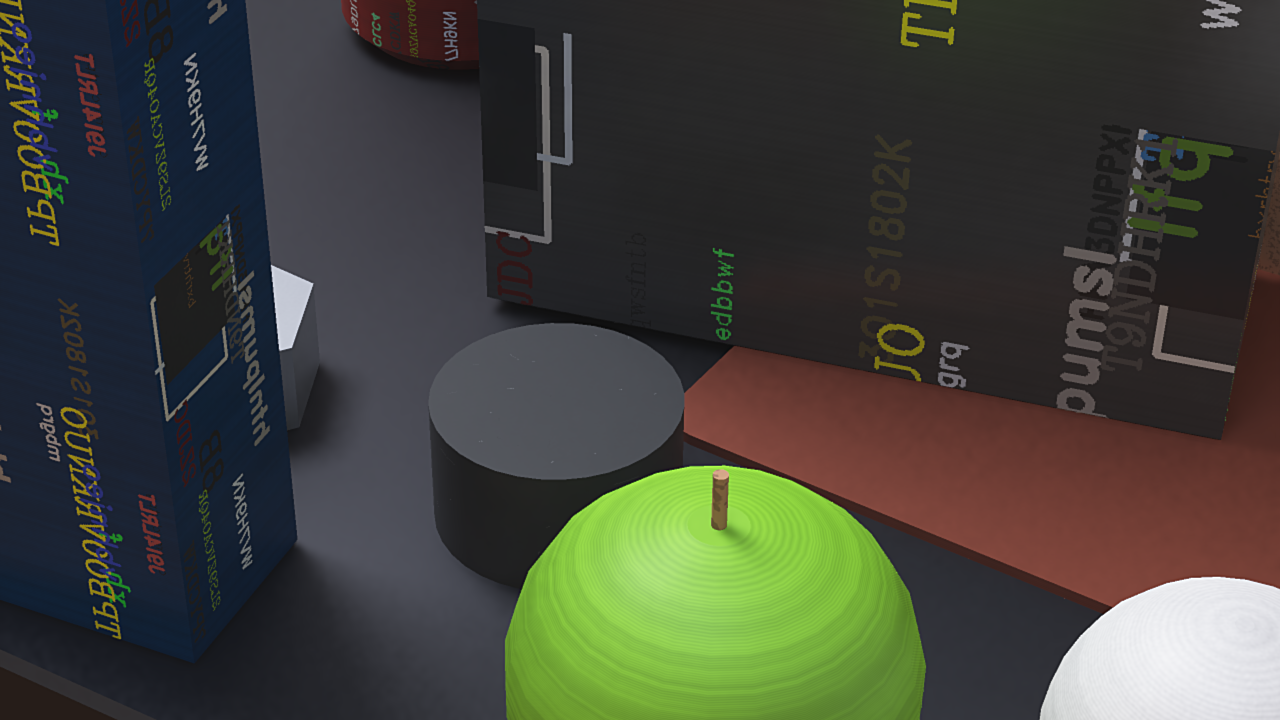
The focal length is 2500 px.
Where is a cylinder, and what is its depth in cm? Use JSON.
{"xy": [543, 437], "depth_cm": 46.2}
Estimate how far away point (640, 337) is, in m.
0.534
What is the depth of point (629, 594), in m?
0.381
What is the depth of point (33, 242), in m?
0.406
